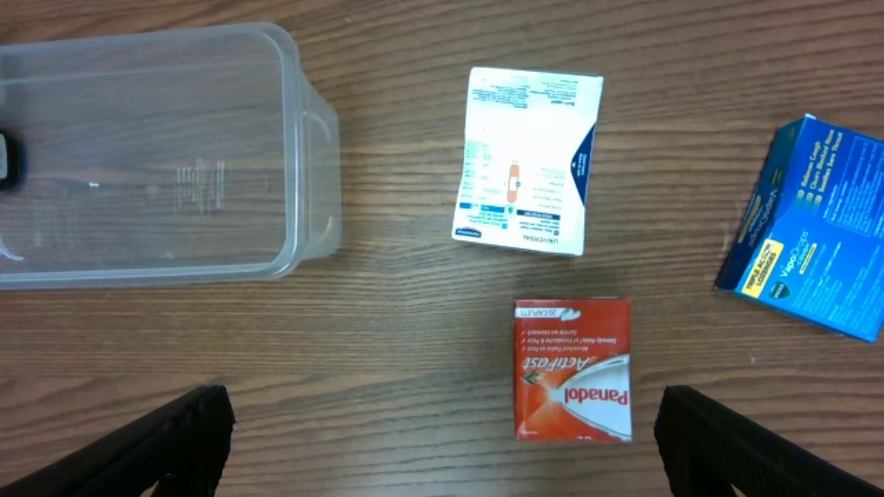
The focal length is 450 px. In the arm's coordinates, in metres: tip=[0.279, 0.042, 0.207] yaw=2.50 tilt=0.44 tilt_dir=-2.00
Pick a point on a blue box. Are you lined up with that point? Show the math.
Blue box: at (805, 260)
Spot straight below the gripper: (471, 297)
Offset right in the picture: about 0.195 m
Offset up in the picture: about 0.028 m
Picture right, in the arm's axes = (cos(yaw), sin(yaw)) = (cos(2.50), sin(2.50)) = (-0.801, 0.598)
Picture up, in the arm's axes = (-sin(yaw), cos(yaw)) = (-0.598, -0.801)
Move = offset right * picture right + offset up * picture up = 0.195 * (-0.801, 0.598) + 0.028 * (-0.598, -0.801) = (-0.173, 0.094) m
Goal = tip + move = (0.279, 0.042) + (-0.173, 0.094) = (0.106, 0.136) m
Length of the move = sqrt((-0.173)^2 + 0.094^2) = 0.197 m
Lined up (within 0.02 m)? 0.197 >= 0.02, so no
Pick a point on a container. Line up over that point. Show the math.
Container: at (170, 126)
Spot straight below the gripper: (471, 297)
Offset right in the picture: about -0.232 m
Offset up in the picture: about 0.126 m
Picture right, in the arm's axes = (cos(yaw), sin(yaw)) = (cos(2.50), sin(2.50)) = (-0.801, 0.598)
Picture up, in the arm's axes = (-sin(yaw), cos(yaw)) = (-0.598, -0.801)
Move = offset right * picture right + offset up * picture up = -0.232 * (-0.801, 0.598) + 0.126 * (-0.598, -0.801) = (0.110, -0.240) m
Goal = tip + move = (0.279, 0.042) + (0.110, -0.240) = (0.389, -0.198) m
Length of the move = sqrt(0.110^2 + (-0.240)^2) = 0.264 m
Lined up before the move (within 0.02 m)? 0.264 >= 0.02, so no
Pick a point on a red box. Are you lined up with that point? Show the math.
Red box: at (572, 332)
Spot straight below the gripper: (471, 297)
Offset right in the picture: about 0.063 m
Offset up in the picture: about -0.016 m
Picture right, in the arm's axes = (cos(yaw), sin(yaw)) = (cos(2.50), sin(2.50)) = (-0.801, 0.598)
Picture up, in the arm's axes = (-sin(yaw), cos(yaw)) = (-0.598, -0.801)
Move = offset right * picture right + offset up * picture up = 0.063 * (-0.801, 0.598) + (-0.016) * (-0.598, -0.801) = (-0.041, 0.050) m
Goal = tip + move = (0.279, 0.042) + (-0.041, 0.050) = (0.238, 0.092) m
Length of the move = sqrt((-0.041)^2 + 0.050^2) = 0.065 m
Lined up (within 0.02 m)? 0.065 >= 0.02, so no
